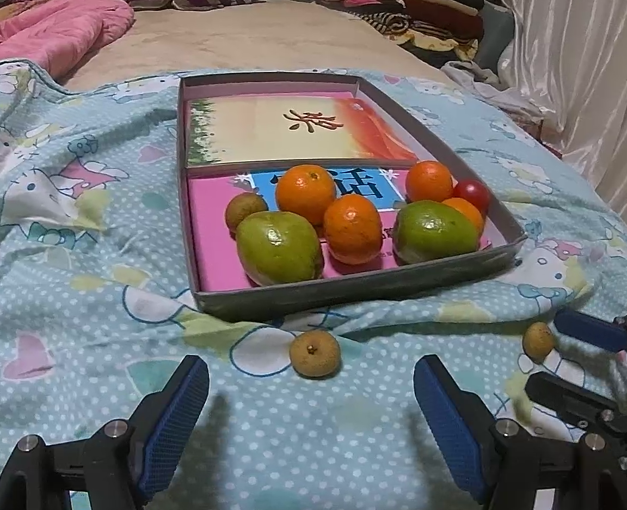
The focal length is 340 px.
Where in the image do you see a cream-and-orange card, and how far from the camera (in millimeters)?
(283,132), 289 millimeters

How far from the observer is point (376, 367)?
163 mm

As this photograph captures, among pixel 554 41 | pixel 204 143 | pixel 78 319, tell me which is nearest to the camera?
pixel 78 319

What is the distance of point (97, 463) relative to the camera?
0.055m

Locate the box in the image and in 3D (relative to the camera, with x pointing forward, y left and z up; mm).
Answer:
[349,296], at (171, -18, -21)

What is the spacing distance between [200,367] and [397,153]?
26.0cm

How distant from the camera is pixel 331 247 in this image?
186 millimetres

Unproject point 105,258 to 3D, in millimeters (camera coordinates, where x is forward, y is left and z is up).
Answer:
(181, 130, -1)

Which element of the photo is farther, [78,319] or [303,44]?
[303,44]

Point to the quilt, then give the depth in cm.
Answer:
(44, 271), 14.5 cm

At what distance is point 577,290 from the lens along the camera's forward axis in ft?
0.619

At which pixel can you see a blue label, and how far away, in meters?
[370,187], 0.265 meters

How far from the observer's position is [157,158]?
252mm

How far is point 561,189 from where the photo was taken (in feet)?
1.099

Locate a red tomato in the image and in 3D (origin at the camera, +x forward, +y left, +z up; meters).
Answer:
(471,195), at (0.236, -0.122, 0.047)

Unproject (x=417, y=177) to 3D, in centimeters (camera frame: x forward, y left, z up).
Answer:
(24.3, -7.9, 6.0)

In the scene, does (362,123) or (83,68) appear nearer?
(362,123)

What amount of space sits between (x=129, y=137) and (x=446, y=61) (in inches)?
66.88

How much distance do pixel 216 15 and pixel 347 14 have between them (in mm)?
712

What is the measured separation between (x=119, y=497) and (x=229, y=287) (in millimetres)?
135

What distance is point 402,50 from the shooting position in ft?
2.527

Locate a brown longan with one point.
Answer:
(244,210)

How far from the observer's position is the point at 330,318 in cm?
16.9
